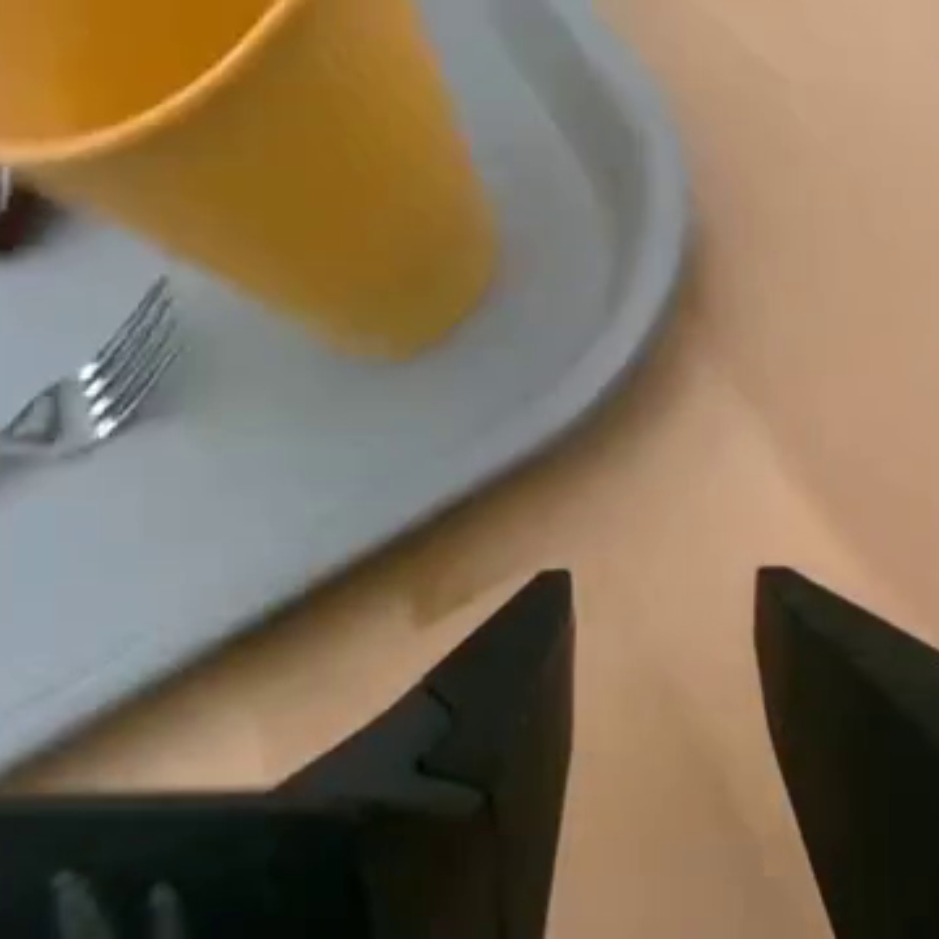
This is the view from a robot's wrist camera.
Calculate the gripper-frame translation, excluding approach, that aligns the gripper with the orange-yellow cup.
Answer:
6.2 centimetres to the left and 6.0 centimetres up, roughly.
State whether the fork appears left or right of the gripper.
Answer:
Left!
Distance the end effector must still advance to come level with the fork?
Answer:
Around 12.6 centimetres forward.
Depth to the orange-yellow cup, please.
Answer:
Its depth is about 12.1 centimetres.
